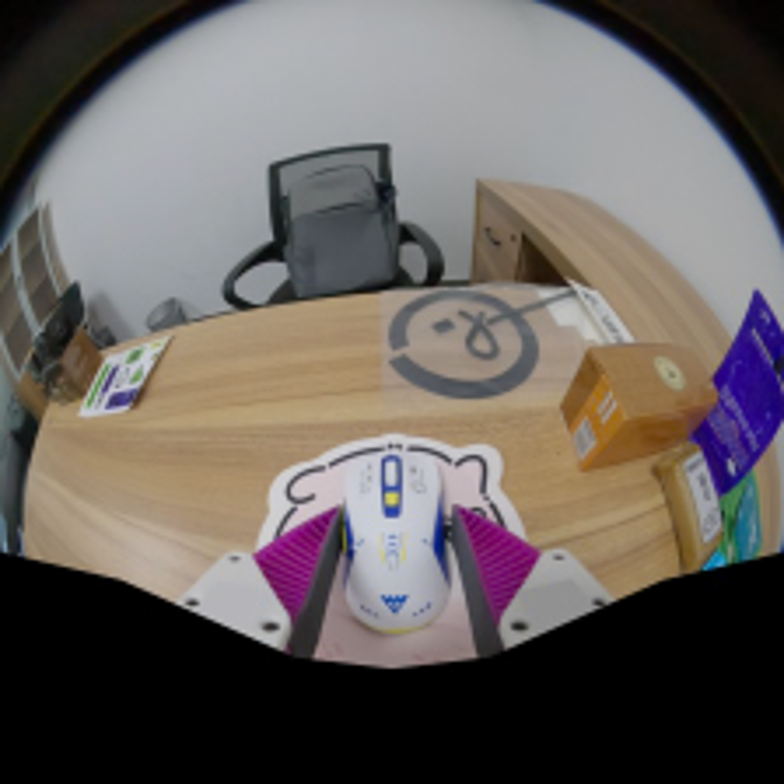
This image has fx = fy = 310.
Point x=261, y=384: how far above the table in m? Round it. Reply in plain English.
Its height is 0.00 meters.
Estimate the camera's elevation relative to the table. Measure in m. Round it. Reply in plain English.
It's 0.21 meters up.
